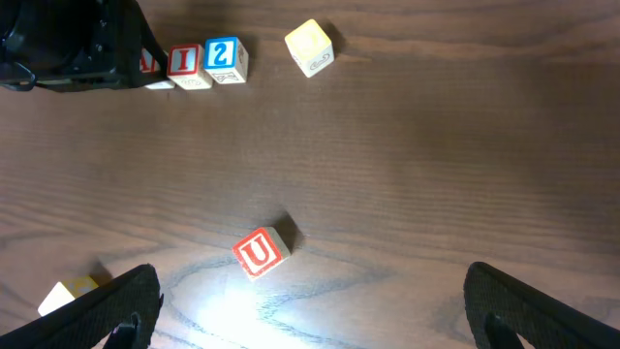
Toward the pale block at pixel <70, 289>: must the white block at pixel <186, 73> shift left or right in the frame? Answer: left
The white block at pixel <186, 73> won't move. To reach it, does the pale block at pixel <70, 289> go up or down in the image? Answer: up
Is the white block at pixel <186, 73> wider than a width of 3 inches? Return a boolean. Answer: false
